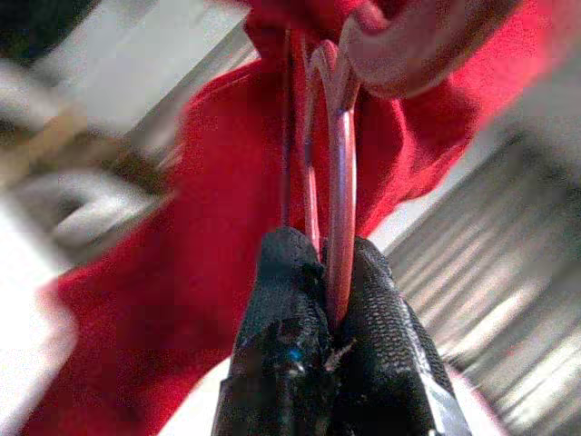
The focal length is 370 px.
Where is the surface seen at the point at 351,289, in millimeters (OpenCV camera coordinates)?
(11, 13, 66)

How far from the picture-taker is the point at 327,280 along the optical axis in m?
0.066

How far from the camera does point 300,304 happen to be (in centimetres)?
6.2

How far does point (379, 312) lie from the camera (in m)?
0.061

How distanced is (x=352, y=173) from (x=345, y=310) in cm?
2.4

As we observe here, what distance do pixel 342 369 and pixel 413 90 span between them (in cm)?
4.4

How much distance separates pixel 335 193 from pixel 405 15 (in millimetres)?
29

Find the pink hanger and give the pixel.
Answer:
[340, 182]

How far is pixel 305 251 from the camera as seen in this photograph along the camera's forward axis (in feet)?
0.260

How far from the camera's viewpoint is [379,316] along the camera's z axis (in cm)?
6.0

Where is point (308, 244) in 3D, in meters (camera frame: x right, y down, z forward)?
(0.004, 0.007, 0.083)

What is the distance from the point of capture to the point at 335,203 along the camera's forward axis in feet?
0.217

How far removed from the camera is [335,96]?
0.068 metres

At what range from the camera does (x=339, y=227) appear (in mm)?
66
